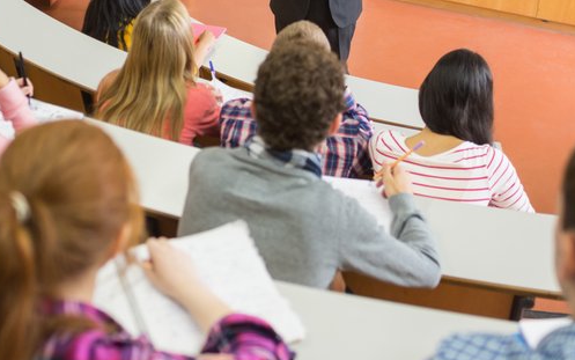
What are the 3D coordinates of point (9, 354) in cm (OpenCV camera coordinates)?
(-34, 21, 112)

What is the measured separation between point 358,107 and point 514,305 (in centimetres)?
103

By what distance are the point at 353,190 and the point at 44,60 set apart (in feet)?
5.23

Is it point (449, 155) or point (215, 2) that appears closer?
point (449, 155)

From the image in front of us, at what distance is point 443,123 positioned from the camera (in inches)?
112

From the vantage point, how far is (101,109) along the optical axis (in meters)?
2.91

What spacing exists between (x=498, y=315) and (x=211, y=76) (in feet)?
6.10

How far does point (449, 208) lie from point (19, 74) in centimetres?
207

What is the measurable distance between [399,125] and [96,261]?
2712mm

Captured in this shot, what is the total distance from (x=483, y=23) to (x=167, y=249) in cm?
488

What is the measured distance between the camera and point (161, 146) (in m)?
2.53

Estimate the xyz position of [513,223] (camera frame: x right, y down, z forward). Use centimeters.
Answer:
(56, 11, 235)

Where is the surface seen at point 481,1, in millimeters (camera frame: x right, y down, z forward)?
(1292, -1189, 6201)

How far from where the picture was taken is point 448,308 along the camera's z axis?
2512mm

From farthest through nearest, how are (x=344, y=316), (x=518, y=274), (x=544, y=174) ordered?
1. (x=544, y=174)
2. (x=518, y=274)
3. (x=344, y=316)

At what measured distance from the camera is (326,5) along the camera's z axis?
4.55 meters

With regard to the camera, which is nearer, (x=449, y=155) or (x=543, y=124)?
(x=449, y=155)

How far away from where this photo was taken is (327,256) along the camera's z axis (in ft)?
6.09

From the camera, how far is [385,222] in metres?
2.21

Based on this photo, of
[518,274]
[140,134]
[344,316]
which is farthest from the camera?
[140,134]

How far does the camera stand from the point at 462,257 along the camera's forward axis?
2189 millimetres

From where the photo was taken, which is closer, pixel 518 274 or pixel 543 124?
pixel 518 274

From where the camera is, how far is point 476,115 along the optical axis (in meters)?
2.83
